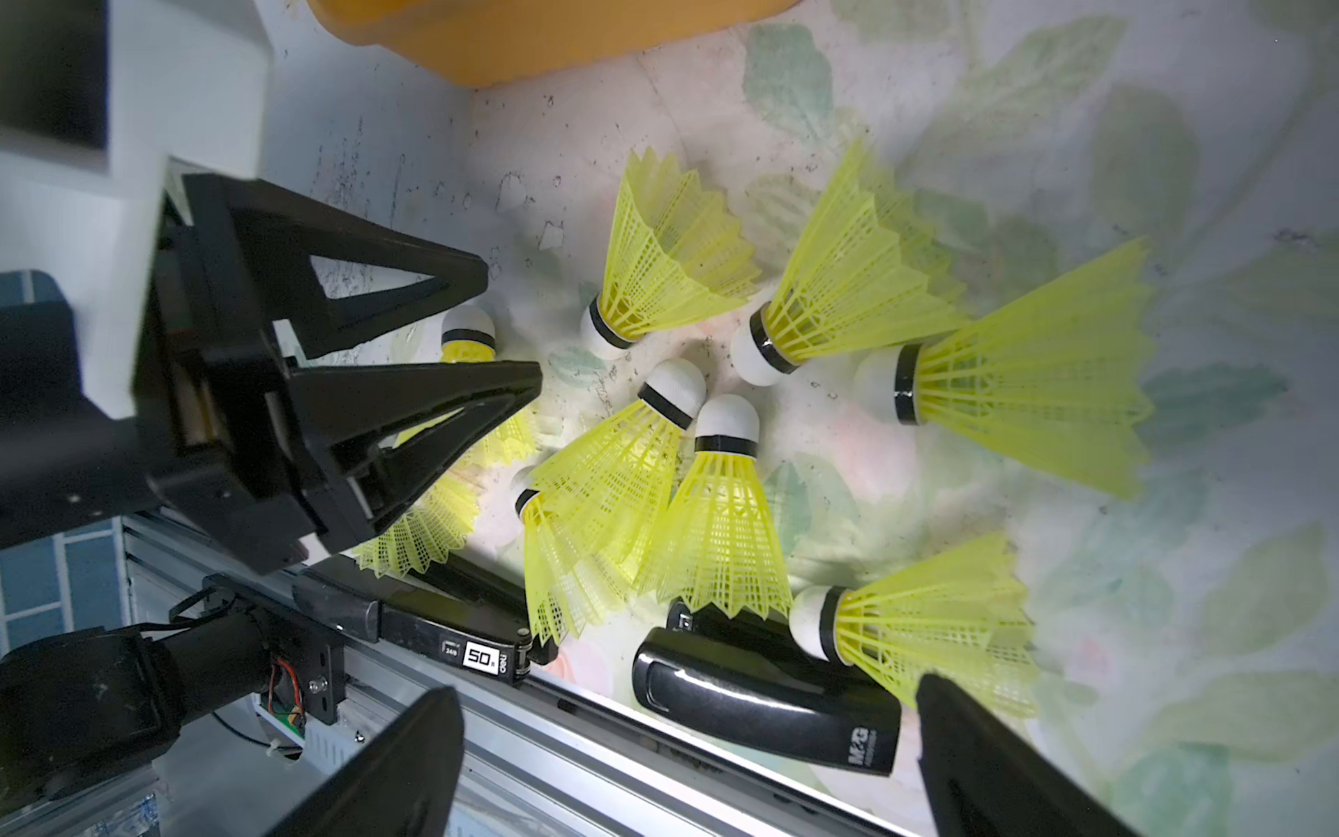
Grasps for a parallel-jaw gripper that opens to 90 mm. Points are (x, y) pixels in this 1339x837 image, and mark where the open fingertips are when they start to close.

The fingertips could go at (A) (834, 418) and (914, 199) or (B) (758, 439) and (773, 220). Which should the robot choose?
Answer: A

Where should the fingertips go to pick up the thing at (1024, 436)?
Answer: [[891, 455], [956, 256]]

